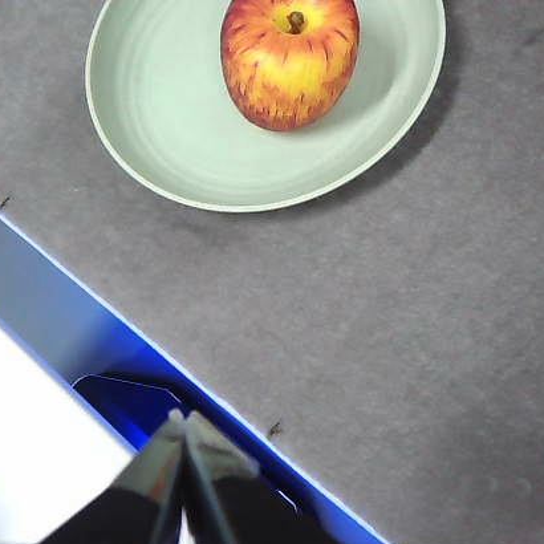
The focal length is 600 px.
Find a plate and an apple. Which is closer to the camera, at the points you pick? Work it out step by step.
Plate: at (163, 120), depth ≈ 36.9 cm
Apple: at (291, 60), depth ≈ 28.4 cm
Compare the depths: 28.4 < 36.9
Closer: apple
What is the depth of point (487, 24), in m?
0.334
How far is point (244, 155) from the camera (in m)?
0.350
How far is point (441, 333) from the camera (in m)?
0.300
